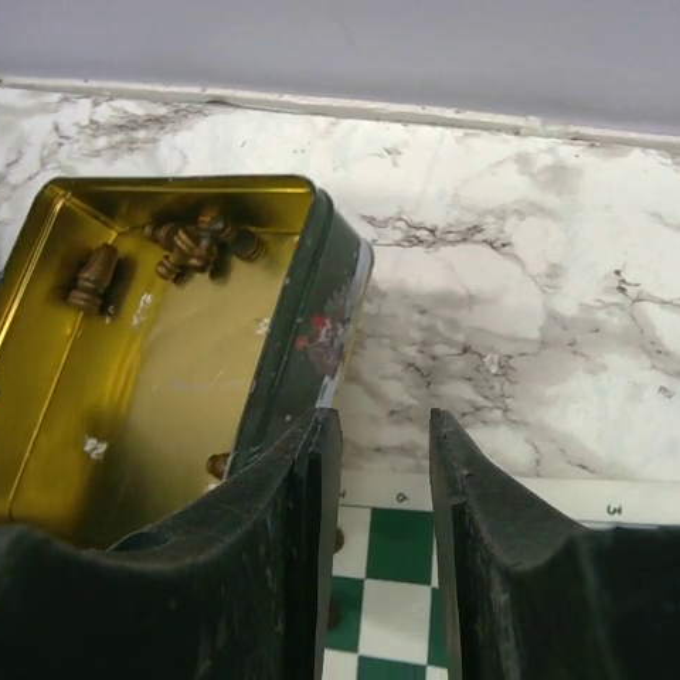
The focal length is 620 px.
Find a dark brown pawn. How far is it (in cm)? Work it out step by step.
Pixel: (94, 276)
Edges: (81, 309), (110, 245)
Size in the image = sqrt((110 - 81)^2 + (309 - 245)^2) = 70 px
Physical size ≈ 3.8 cm
Depth = focal length * physical size / size in the image = 620 * 3.8 / 70 = 33.7 cm
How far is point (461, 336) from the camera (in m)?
0.353
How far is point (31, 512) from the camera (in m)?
0.289
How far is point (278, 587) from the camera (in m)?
0.080
